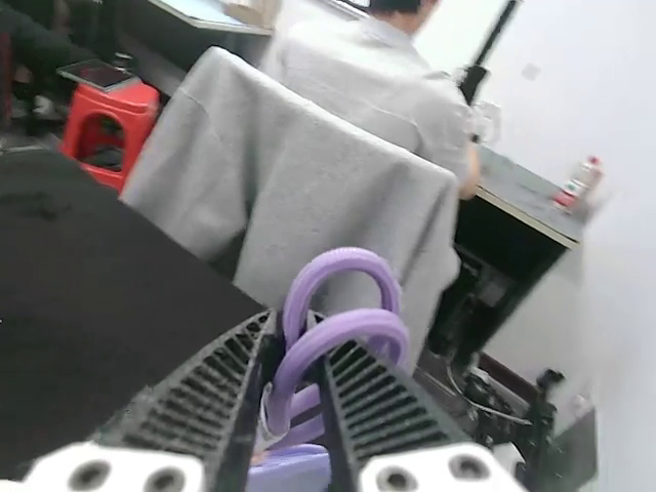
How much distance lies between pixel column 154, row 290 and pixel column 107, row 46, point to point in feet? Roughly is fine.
~6 feet
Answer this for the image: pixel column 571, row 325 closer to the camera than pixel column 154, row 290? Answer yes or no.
No
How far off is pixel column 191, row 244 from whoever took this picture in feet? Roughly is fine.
~3 feet
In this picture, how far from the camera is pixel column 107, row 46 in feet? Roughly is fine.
~6 feet
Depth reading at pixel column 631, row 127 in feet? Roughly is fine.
~6 feet
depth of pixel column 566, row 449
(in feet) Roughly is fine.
~5 feet
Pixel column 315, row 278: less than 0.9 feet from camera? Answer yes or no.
Yes
